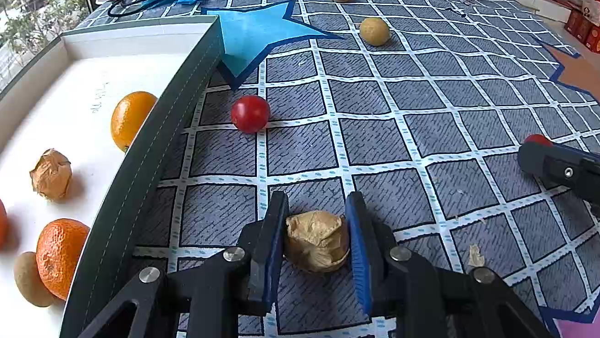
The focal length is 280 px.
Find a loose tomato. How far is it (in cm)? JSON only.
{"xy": [250, 113], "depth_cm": 15.1}
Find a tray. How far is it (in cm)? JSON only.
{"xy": [153, 134], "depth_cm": 12.5}
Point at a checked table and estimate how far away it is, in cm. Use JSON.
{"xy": [460, 102], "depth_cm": 18.6}
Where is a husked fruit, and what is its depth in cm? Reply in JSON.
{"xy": [317, 242], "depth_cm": 9.6}
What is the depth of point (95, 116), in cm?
16.0
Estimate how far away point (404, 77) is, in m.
0.205
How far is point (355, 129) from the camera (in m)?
0.164
